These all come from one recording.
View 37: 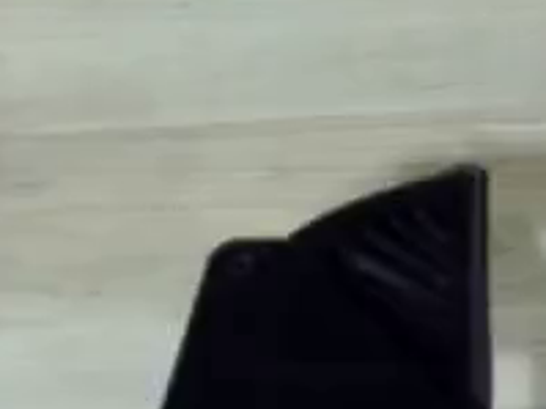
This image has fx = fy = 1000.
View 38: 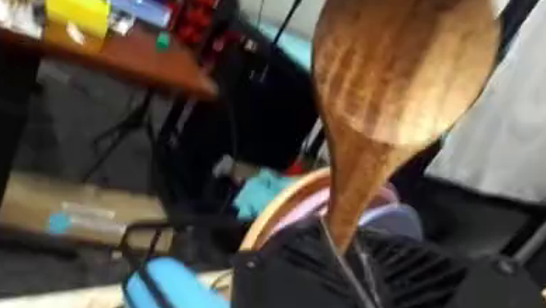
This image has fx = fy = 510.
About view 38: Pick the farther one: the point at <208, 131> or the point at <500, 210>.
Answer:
point at <208, 131>
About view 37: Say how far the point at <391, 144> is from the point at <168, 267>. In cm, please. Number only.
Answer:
12.0
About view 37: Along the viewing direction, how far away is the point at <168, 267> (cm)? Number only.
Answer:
49.6
